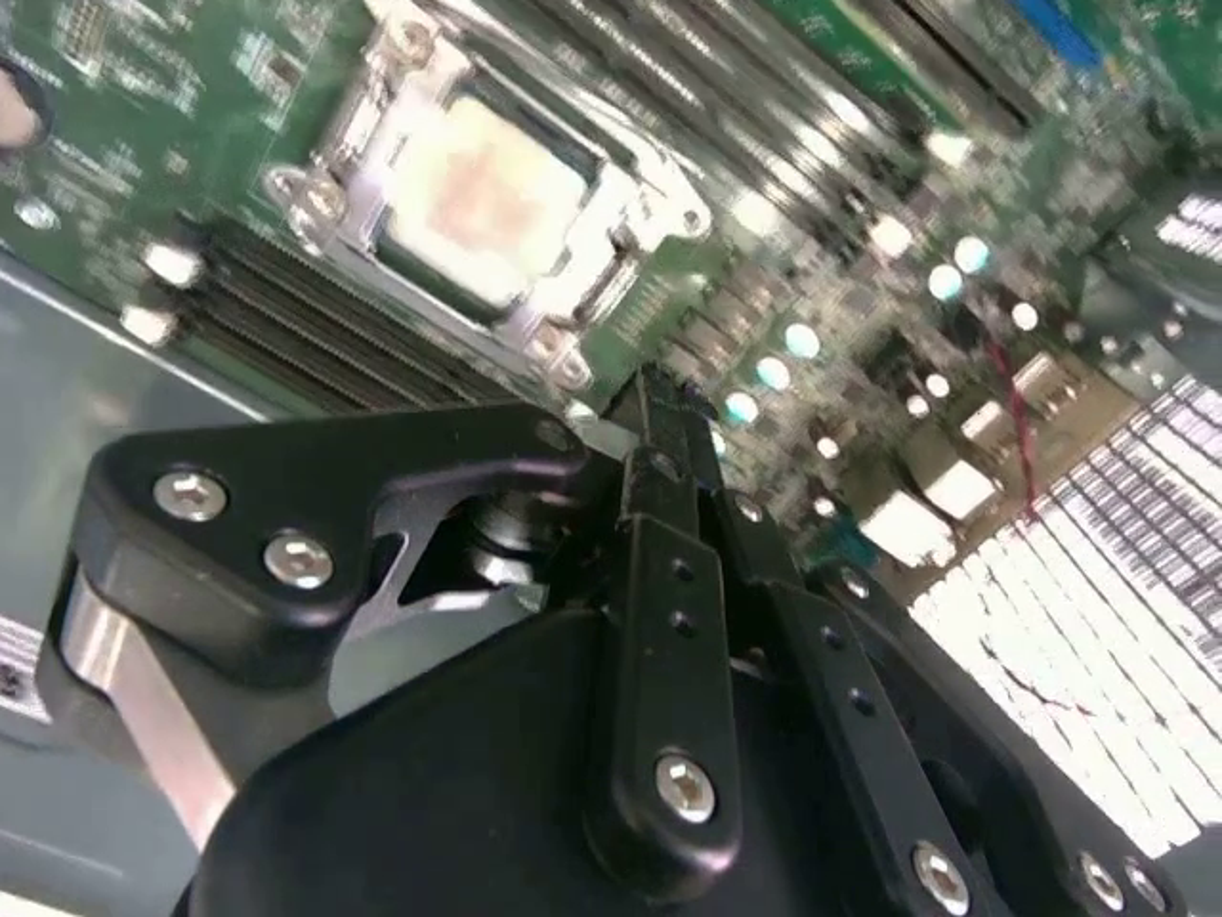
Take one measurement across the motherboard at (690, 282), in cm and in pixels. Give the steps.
Physical span ≈ 29.0 cm
Edges: (62, 282), (1083, 282)
Apparent span = 1083 - 62 = 1021 px
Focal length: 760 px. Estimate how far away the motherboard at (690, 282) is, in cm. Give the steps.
Depth = focal length * physical span / apparent span = 760 * 29.0 / 1021 = 21.6 cm
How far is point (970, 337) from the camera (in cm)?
20.3
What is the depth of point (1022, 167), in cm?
19.6
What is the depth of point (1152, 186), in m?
0.198
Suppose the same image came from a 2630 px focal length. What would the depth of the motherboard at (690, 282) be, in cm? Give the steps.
Depth = focal length * physical span / apparent span = 2630 * 29.0 / 1021 = 74.7 cm
